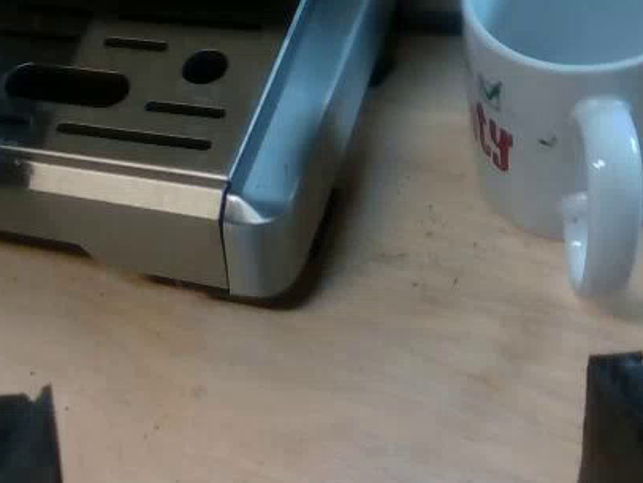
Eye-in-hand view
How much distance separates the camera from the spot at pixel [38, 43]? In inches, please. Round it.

About 16 inches.

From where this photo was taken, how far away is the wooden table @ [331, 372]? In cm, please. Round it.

37 centimeters from the camera.

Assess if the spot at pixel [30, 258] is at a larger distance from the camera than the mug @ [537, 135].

yes

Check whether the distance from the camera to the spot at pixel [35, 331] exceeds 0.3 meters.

yes

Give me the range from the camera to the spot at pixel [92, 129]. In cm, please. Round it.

Roughly 38 centimeters.

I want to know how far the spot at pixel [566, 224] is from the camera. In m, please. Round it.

About 0.36 meters.

